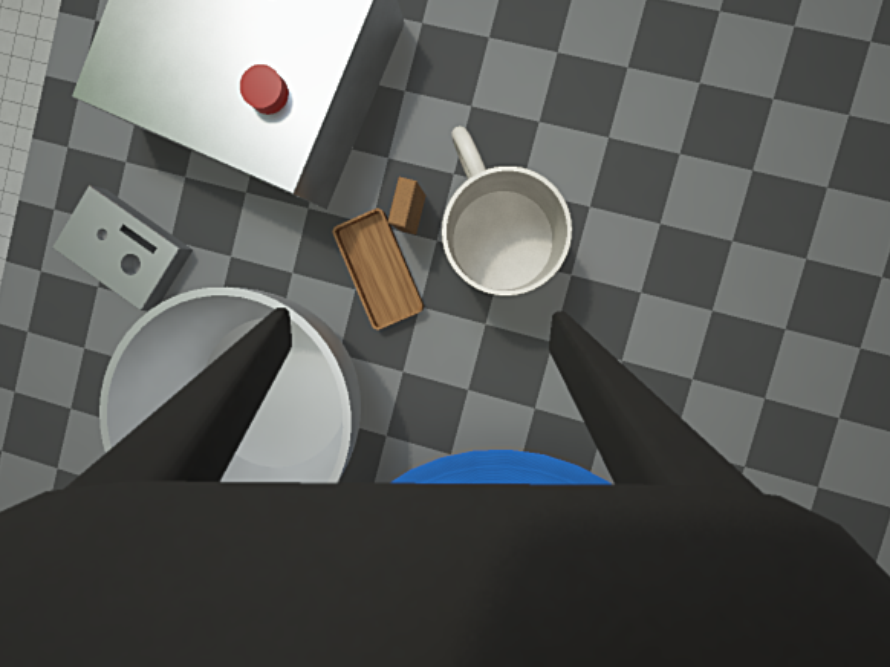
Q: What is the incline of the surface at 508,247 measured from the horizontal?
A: 0 deg
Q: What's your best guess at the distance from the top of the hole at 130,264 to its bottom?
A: 0.5 inches
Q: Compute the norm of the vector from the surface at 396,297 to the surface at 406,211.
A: 3.0 inches
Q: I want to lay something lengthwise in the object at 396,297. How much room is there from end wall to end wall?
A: 3.0 inches
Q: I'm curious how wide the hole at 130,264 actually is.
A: 0.6 inches
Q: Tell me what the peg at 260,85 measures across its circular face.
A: 1.0 inches
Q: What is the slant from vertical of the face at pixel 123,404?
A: 3 deg
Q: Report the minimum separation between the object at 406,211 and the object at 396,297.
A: 0.2 inches
